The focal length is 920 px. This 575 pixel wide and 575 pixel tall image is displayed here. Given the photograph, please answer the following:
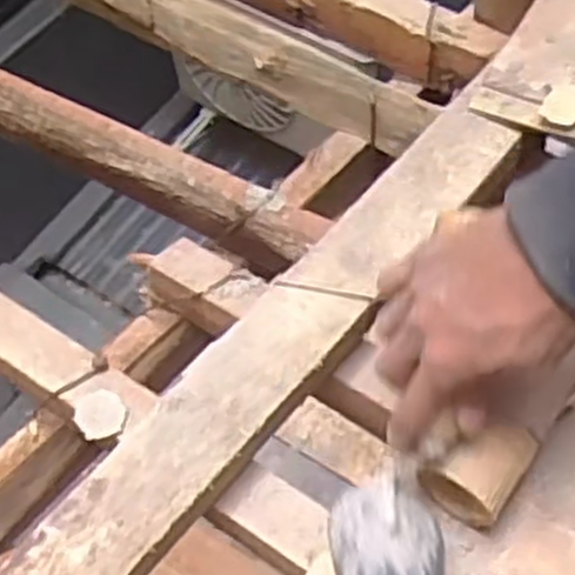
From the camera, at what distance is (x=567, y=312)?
1.366ft

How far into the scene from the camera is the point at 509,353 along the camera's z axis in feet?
1.39

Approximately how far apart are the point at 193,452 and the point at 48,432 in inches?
6.50

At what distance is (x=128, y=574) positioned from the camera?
492 mm

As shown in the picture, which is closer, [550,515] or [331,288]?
[550,515]

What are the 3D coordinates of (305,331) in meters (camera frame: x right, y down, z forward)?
(0.011, 0.027, 0.572)

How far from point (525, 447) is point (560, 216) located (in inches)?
6.04

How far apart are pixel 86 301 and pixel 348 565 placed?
236.7cm

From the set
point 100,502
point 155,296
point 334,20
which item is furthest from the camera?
point 334,20

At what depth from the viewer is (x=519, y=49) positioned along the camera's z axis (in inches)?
26.99

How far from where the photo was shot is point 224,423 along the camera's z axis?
1.754 feet

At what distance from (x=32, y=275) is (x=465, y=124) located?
7.511 feet

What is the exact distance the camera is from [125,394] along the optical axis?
1.960 feet

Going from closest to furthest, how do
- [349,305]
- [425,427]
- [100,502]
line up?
[425,427]
[100,502]
[349,305]

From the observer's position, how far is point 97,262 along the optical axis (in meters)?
2.77

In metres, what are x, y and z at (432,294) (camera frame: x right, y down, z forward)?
(0.071, 0.004, 0.450)

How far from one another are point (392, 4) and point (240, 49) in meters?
0.14

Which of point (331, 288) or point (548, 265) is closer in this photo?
point (548, 265)

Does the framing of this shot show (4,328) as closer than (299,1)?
Yes

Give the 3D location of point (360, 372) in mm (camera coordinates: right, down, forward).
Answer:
(48, 56, 599)

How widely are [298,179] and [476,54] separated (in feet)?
0.60

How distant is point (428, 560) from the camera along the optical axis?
0.51m

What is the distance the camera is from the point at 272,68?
81.5 centimetres
